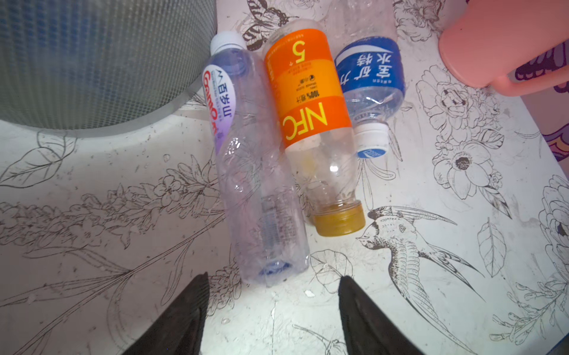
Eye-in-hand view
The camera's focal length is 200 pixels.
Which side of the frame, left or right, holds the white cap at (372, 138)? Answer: right
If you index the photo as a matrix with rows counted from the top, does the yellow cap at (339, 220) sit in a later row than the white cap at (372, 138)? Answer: yes
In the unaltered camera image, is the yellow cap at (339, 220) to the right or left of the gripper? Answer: right
